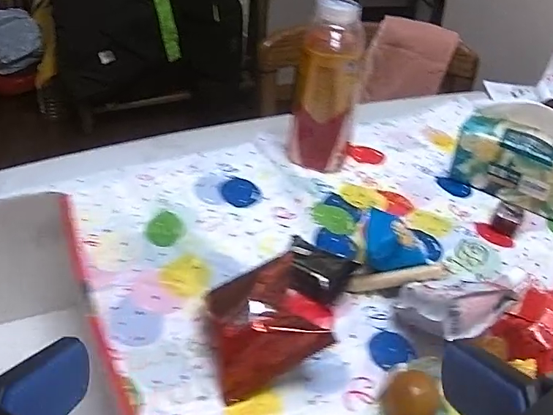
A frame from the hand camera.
Operator: If the wrapped brown egg at 412,399 tows the shiny red packet at 262,340 behind it, which way is the pair heading in the image, left or right?
Robot: Right.
Operator: If the juice bottle at 328,84 and the shiny red packet at 262,340 swapped places, would the juice bottle at 328,84 end up farther from the camera than it is now?
Robot: No.
Operator: To make the shiny red packet at 262,340 bump the wrapped brown egg at 412,399 by a sideways shove, should the shove go leftward or rightward, as the camera sees it?
Robot: Rightward.
Operator: When adding a border on one side to centre the orange-red bag at 548,333, which side gets the border, left or right?
Robot: Right.
Operator: Which fits the blank to make this true, closer to or farther from: 'the juice bottle at 328,84 is ___ the camera than the wrapped brown egg at 412,399'?
Robot: Farther from.
